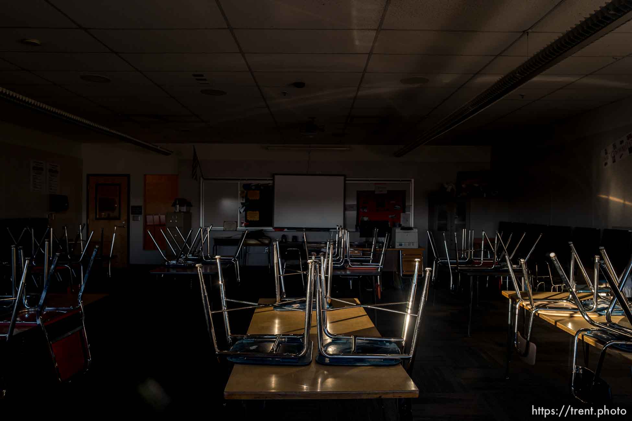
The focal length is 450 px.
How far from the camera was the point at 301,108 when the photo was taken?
6199 millimetres

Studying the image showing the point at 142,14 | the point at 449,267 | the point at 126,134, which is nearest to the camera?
the point at 142,14

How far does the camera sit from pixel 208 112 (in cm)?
655

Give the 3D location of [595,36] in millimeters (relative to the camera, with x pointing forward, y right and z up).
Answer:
(2920, 1819, 1133)

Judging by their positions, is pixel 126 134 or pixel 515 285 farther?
pixel 126 134

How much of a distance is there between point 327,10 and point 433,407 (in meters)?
2.74

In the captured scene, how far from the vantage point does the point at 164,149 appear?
878cm

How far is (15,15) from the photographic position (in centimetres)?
325

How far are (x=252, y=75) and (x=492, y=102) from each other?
2476 millimetres

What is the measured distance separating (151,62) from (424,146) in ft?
21.8

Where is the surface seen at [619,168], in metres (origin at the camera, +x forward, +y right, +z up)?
(5.47, 3.70, 0.51)

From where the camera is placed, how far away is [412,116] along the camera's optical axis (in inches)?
262

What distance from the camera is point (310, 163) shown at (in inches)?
382

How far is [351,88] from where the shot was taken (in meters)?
5.14

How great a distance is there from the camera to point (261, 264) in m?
9.63

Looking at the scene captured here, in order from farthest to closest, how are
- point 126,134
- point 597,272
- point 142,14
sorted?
1. point 126,134
2. point 142,14
3. point 597,272

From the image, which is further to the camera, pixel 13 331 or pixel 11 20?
pixel 11 20

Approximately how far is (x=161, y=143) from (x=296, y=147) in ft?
9.54

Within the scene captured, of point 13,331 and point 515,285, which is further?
point 515,285

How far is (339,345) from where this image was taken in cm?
173

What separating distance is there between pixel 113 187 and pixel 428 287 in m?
9.43

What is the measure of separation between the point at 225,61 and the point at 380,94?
200cm

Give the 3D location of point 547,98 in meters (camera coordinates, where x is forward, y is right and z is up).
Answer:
(5.50, 2.84, 1.38)
